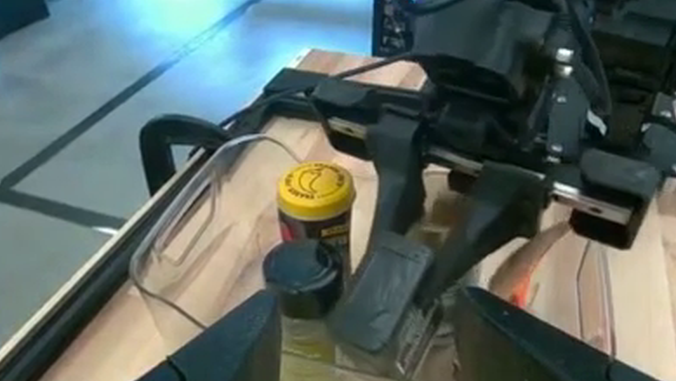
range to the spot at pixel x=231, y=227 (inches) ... 19.6
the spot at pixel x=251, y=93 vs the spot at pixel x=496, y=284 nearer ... spot at pixel x=496, y=284
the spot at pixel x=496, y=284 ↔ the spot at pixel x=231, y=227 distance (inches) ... 10.4
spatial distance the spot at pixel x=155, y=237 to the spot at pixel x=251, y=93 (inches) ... 85.6
